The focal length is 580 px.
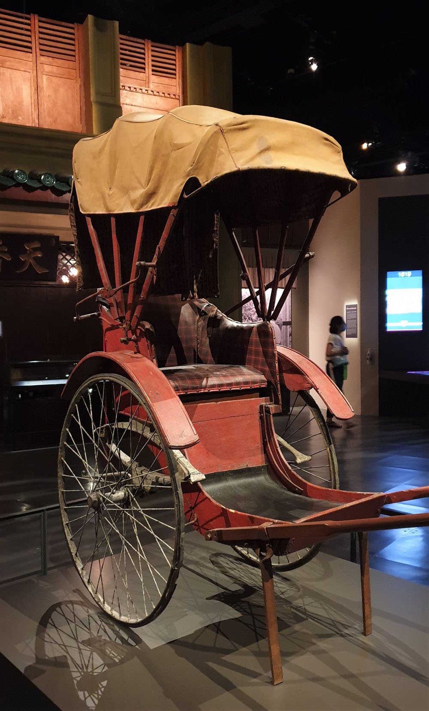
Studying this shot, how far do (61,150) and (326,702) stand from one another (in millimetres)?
5834

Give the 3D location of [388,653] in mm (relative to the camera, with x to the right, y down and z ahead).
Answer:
(628, 1077, 2117)

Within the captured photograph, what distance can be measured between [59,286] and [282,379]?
4580 millimetres

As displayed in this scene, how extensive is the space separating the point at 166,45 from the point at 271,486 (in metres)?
6.04

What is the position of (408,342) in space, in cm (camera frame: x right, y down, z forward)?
(265, -17, 799)

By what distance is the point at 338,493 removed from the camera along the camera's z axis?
92.8 inches

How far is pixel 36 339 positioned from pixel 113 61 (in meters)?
3.22

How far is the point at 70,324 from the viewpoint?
7066 millimetres

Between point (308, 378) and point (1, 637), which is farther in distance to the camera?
point (308, 378)

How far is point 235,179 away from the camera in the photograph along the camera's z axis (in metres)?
2.87

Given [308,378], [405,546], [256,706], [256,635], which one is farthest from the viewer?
[405,546]

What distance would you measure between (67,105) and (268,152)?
510 centimetres

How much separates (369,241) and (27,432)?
5122mm

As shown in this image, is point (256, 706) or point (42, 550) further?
point (42, 550)

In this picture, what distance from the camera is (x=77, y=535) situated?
3668mm

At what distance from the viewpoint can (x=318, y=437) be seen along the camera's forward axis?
22.2 feet

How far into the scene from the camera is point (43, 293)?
691 cm

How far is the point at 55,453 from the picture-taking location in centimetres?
610

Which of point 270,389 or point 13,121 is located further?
point 13,121

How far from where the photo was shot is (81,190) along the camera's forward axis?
2.85 metres

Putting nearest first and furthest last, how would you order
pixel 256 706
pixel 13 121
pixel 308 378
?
1. pixel 256 706
2. pixel 308 378
3. pixel 13 121

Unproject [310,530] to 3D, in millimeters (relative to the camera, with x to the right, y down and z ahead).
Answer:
(284, 513, 1722)

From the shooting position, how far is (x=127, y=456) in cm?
274
